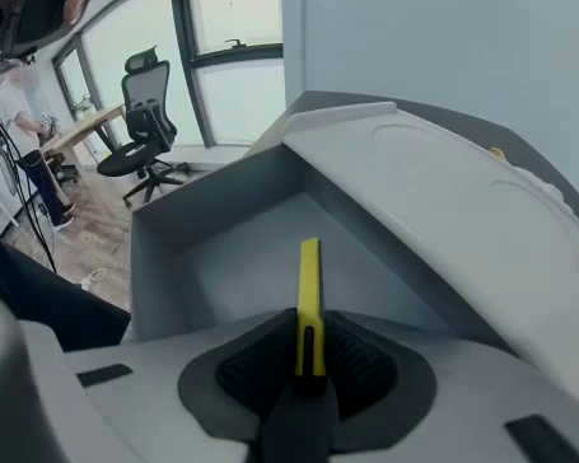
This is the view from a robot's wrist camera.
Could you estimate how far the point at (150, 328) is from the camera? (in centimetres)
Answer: The camera is 9.0 cm from the point at (150, 328).
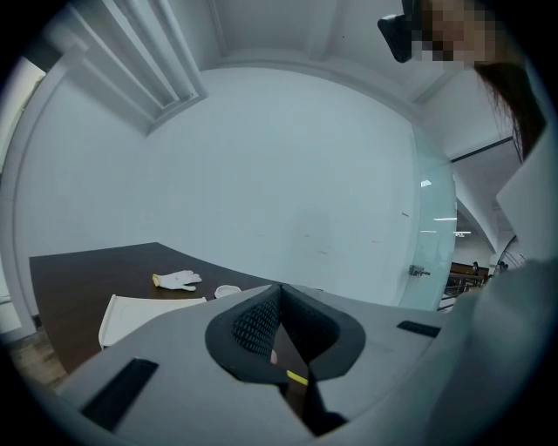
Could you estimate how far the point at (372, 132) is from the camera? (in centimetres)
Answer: The camera is 86.3 cm from the point at (372, 132).
